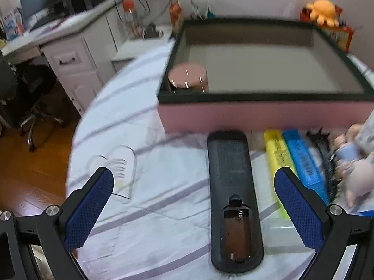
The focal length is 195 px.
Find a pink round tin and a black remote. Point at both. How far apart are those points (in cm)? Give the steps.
Pink round tin: pixel (187, 77), depth ~ 21.3 cm
Black remote: pixel (233, 198), depth ~ 15.6 cm
Offset across the image ~ 12.0 cm
Depth offset = 21.3 - 15.6 = 5.7 cm
Distance = sqrt(offset across the image**2 + depth offset**2) = sqrt(12.0**2 + 5.7**2) = 13.3 cm
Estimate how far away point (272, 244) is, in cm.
13.0
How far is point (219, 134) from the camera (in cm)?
21.3
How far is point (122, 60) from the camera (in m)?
0.971
